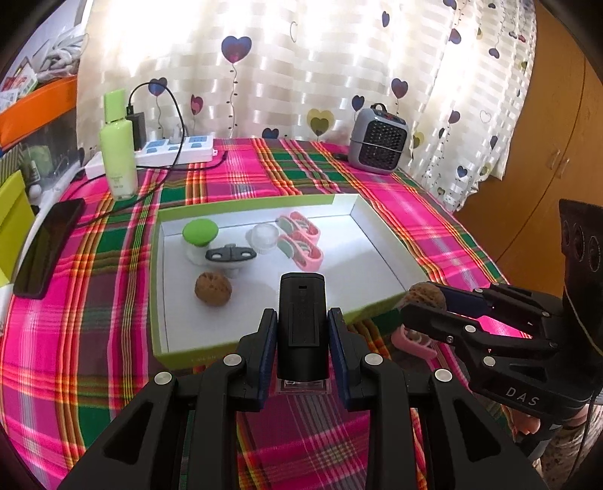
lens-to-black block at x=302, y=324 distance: 0.110 m
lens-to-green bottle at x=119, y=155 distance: 0.203 m
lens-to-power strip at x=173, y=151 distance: 0.313 m
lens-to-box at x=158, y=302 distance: 0.152 m
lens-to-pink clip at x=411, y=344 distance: 0.173 m
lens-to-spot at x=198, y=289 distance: 0.164 m
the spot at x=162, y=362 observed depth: 0.118 m
